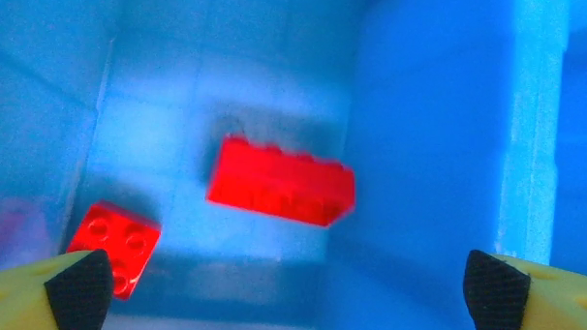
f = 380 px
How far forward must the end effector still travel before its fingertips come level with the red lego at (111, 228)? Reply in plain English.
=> In the gripper's forward direction, the gap from the tips to the red lego at (111, 228) measures 55 mm.
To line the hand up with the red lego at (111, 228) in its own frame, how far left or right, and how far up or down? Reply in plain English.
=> In the gripper's own frame, pointing the fingers straight at the red lego at (111, 228) calls for a shift of 75 mm left and 36 mm down.
